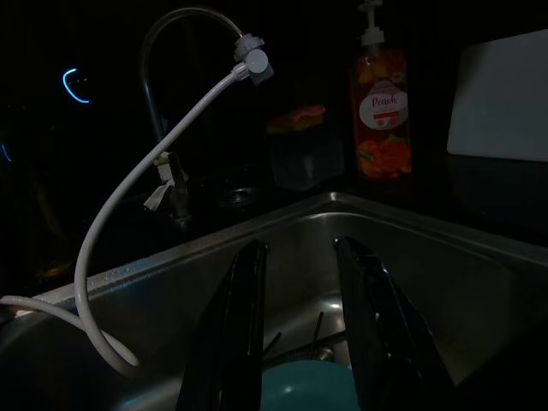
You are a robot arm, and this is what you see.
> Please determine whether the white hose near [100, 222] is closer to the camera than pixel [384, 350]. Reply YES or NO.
NO
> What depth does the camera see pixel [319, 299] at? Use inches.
24.4 inches
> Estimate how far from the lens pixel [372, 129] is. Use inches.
22.1 inches
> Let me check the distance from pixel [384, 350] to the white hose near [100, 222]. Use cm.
37.2 centimetres
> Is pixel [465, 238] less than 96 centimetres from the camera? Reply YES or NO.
YES
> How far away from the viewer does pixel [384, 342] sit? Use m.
0.068 metres
